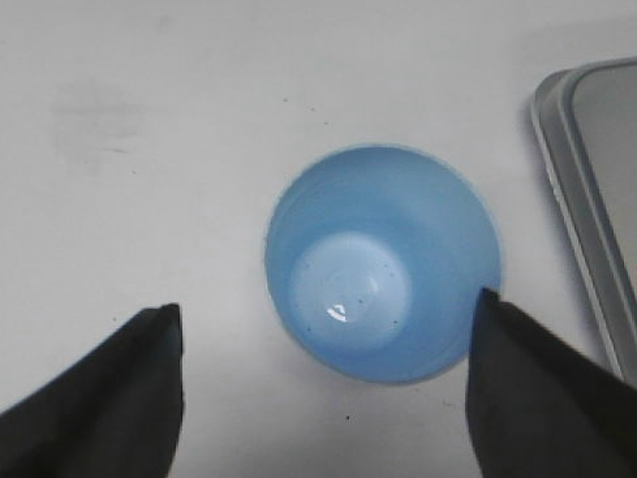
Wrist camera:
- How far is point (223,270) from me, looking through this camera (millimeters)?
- 272 mm.
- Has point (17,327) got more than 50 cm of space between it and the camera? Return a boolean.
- False
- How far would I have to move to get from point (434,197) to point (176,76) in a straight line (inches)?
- 5.5 in.
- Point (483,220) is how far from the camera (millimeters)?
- 210 mm.
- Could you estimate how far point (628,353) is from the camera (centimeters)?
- 25.2 cm.
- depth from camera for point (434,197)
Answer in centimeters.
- 22.5 cm.
